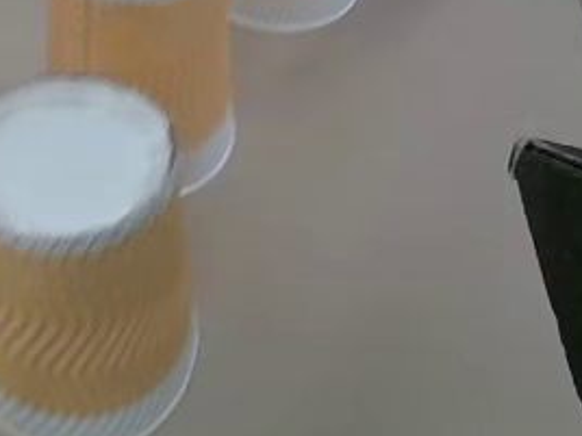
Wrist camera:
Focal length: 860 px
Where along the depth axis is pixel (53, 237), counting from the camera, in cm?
17.4 centimetres.
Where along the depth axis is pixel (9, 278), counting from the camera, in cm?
18.4 centimetres.
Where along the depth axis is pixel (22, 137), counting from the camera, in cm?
18.4 centimetres.
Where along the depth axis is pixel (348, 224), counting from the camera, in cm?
28.5 centimetres.
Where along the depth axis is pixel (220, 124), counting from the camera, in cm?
28.2 centimetres.
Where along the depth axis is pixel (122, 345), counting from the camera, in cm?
20.6 centimetres.
